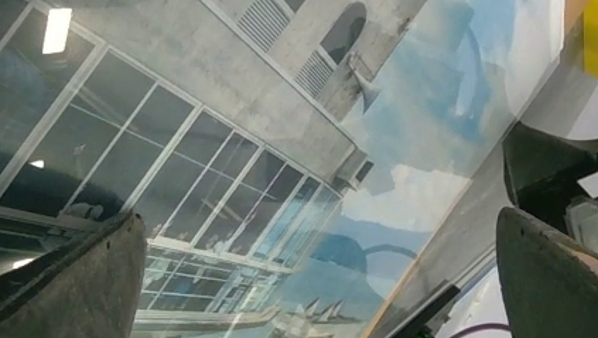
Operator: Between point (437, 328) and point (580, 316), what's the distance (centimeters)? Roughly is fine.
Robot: It's about 57 cm.
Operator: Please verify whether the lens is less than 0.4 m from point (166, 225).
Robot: Yes.
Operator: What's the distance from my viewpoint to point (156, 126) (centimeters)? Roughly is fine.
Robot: 14 cm.
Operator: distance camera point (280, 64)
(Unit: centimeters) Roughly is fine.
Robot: That's 16 cm.
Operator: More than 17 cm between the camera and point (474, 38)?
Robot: Yes.
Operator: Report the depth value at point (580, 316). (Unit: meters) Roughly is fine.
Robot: About 0.10 m from the camera.
